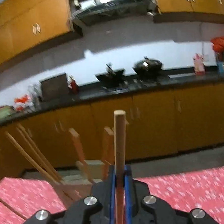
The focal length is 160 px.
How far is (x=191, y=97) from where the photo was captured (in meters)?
1.30

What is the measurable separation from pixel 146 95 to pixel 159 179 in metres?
1.02

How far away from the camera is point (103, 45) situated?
1.83 meters

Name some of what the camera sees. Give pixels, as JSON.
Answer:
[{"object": "utensil holder", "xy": [81, 171]}]

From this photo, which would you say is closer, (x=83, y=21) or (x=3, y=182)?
(x=3, y=182)

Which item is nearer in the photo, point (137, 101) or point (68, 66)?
point (137, 101)

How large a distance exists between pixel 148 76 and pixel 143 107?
38.2 cm

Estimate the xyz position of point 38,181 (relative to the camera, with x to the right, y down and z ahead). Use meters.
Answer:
(-0.288, 0.255, 0.513)

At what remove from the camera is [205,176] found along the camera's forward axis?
369 millimetres

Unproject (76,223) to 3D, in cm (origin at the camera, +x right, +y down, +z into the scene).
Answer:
(-1.7, 5.0, 5.7)

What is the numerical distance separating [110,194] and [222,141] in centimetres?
177.6

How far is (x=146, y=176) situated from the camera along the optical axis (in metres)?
1.31

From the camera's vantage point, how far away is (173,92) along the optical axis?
4.320 feet

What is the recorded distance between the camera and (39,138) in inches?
63.07

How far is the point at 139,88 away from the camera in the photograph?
53.08 inches

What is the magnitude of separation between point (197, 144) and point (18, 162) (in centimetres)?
211.1

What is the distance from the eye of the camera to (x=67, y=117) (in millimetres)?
1495

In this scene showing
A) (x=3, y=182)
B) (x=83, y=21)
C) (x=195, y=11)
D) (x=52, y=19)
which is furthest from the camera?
(x=83, y=21)
